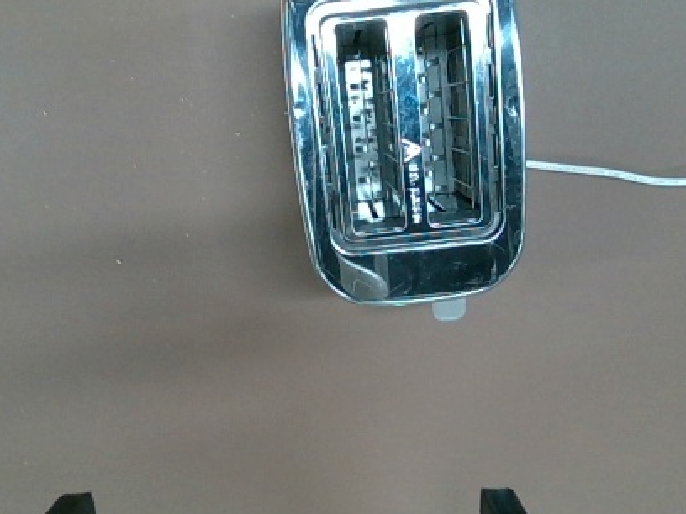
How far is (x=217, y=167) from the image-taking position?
2.014ft

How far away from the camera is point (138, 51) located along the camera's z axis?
59.1 cm

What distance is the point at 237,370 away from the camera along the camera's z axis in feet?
2.155

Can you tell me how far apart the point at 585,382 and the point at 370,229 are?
0.339 m

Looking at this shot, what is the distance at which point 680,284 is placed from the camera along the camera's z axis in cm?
64.1

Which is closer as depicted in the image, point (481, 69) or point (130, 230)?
point (481, 69)

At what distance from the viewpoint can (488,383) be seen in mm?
662

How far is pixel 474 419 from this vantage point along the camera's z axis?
0.670 m

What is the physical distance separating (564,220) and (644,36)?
180 millimetres

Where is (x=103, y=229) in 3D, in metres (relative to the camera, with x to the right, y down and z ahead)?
(-0.232, -0.027, 0.625)

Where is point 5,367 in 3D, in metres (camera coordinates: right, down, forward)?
(-0.344, 0.113, 0.653)

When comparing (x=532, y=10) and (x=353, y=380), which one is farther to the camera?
(x=353, y=380)

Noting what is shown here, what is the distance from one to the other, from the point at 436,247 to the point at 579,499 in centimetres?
40.8

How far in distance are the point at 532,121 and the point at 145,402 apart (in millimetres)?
471

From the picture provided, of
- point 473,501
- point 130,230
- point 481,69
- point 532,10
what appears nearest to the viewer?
point 481,69

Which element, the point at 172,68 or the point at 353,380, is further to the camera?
the point at 353,380

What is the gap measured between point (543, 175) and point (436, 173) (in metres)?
0.150

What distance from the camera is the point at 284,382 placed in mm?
660

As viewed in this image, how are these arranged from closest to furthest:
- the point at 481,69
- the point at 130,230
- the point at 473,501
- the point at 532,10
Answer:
1. the point at 481,69
2. the point at 532,10
3. the point at 130,230
4. the point at 473,501

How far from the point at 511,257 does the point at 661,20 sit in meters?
0.305

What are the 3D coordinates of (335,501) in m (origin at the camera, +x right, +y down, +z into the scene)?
(-0.008, 0.261, 0.689)

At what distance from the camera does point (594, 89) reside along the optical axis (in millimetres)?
602

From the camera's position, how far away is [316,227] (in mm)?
446
